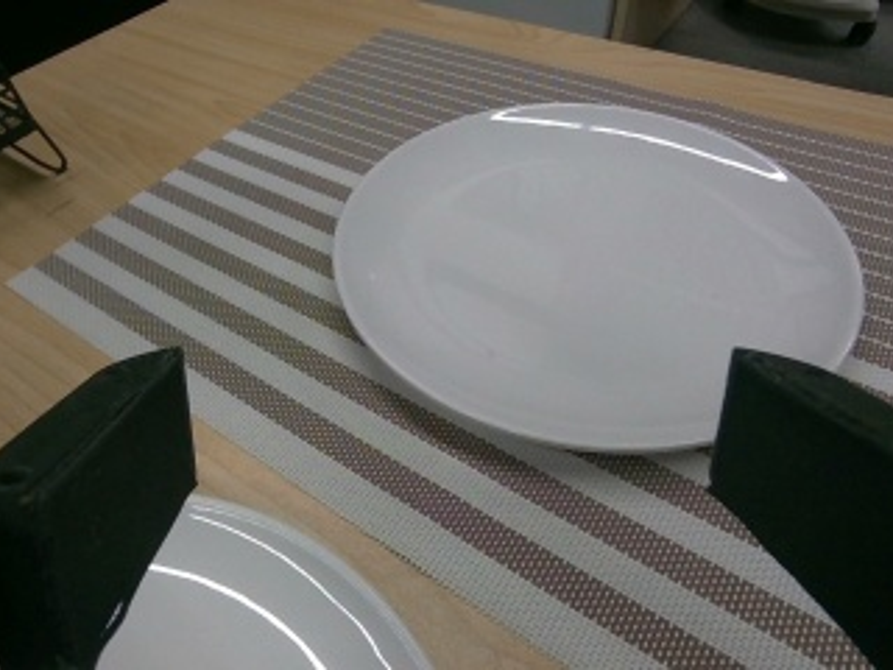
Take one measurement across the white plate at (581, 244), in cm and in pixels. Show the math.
Real size ≈ 19.4 cm
Edge pixels: (336, 279), (860, 279)
Size in pixels = 860 − 336 = 524 px
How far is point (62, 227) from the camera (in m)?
0.30
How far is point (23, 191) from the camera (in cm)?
32.7
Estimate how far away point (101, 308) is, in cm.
26.4
